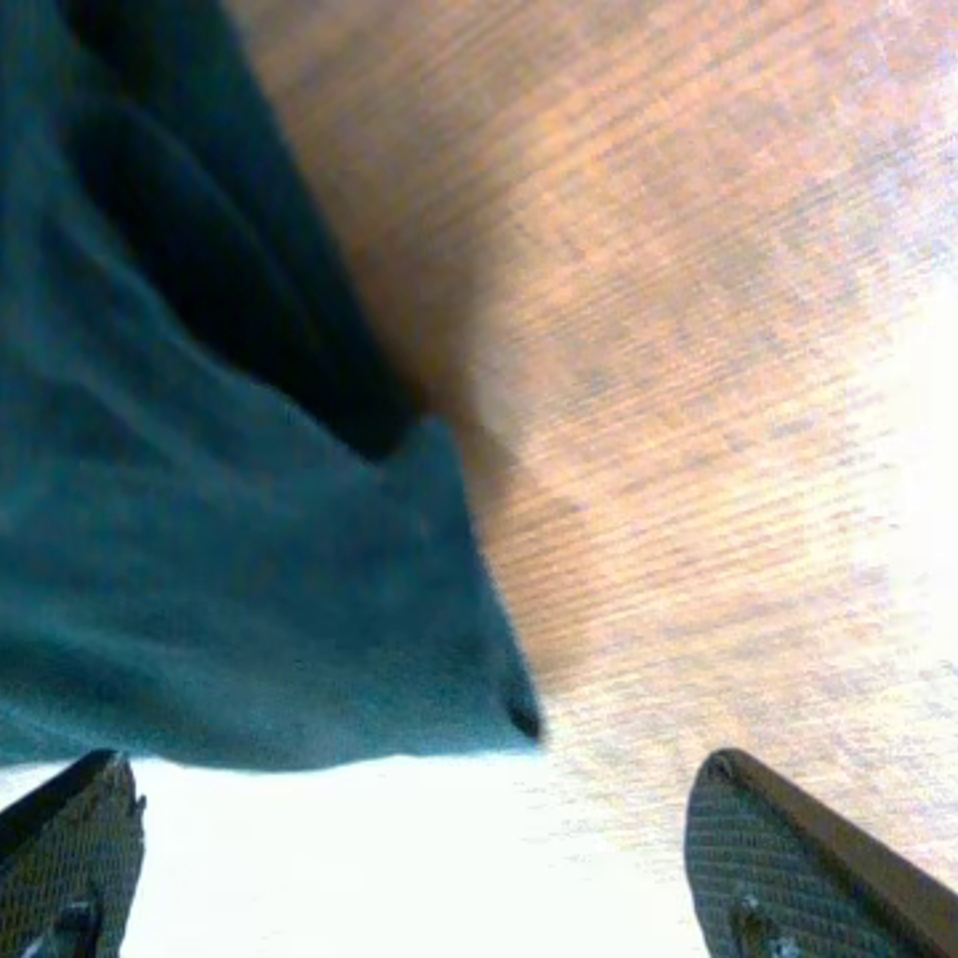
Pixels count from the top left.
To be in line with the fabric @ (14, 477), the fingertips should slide 0.08 m to the left.
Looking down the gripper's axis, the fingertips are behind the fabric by 0.08 m.
